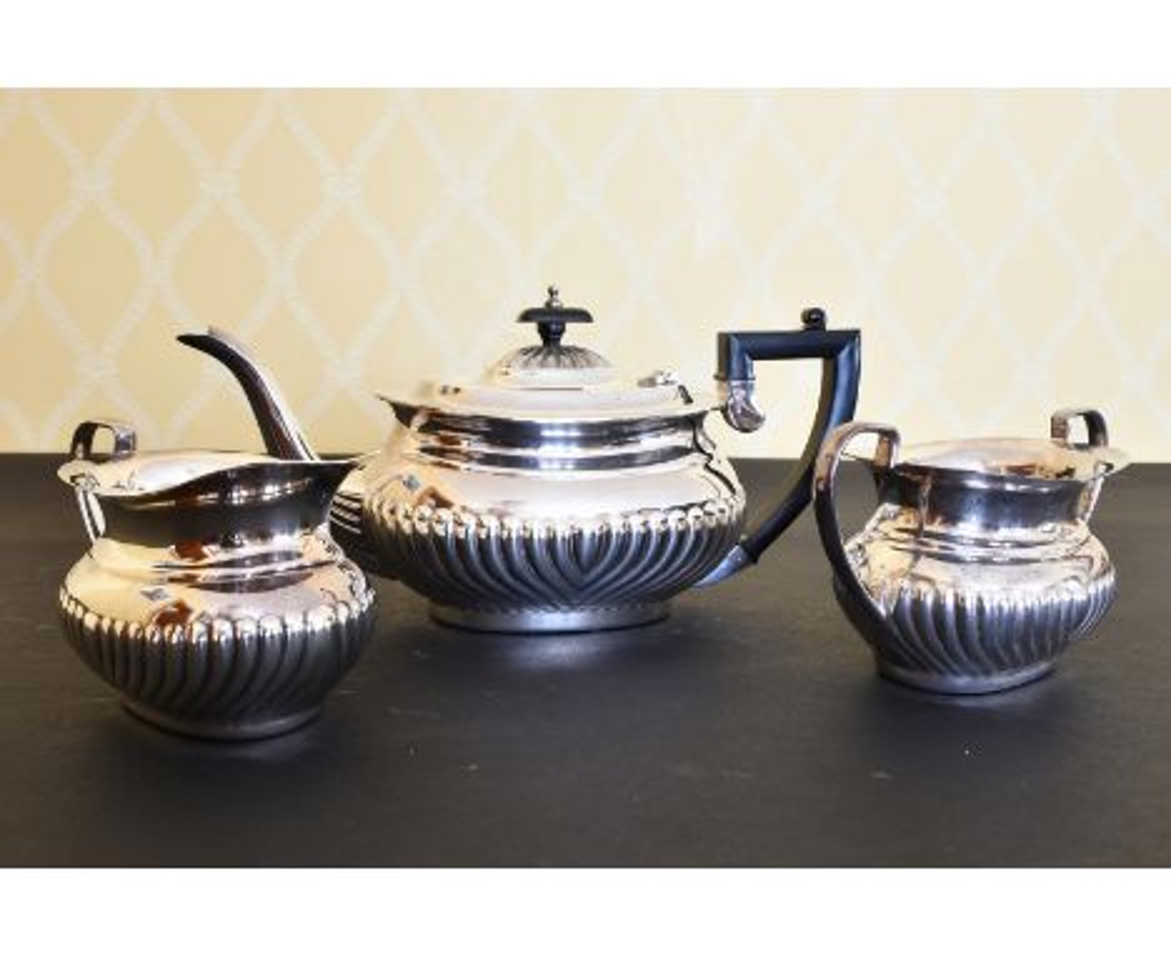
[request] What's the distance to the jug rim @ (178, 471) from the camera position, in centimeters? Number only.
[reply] 78.8
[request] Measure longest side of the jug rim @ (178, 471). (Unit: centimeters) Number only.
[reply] 10.4
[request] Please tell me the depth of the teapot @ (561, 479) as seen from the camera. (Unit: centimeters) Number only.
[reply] 86.7
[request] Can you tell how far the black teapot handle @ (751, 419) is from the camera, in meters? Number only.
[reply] 0.908
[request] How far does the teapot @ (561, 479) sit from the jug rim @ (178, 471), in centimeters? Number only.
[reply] 15.5
